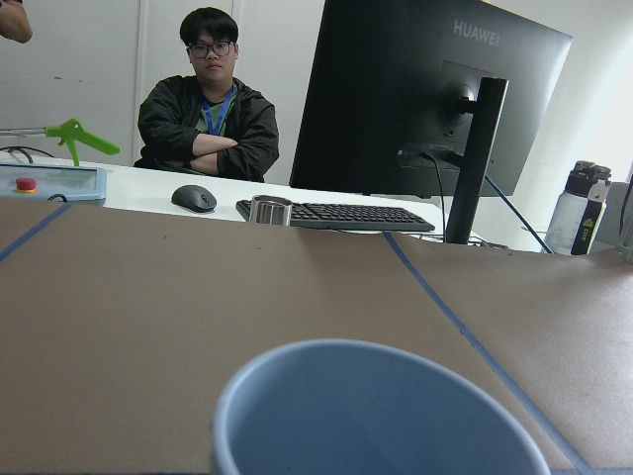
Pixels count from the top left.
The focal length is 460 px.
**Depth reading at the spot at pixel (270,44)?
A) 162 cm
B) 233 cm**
B

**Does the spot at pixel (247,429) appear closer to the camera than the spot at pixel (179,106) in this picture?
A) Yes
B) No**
A

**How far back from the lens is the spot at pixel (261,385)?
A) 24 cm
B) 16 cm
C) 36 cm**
B

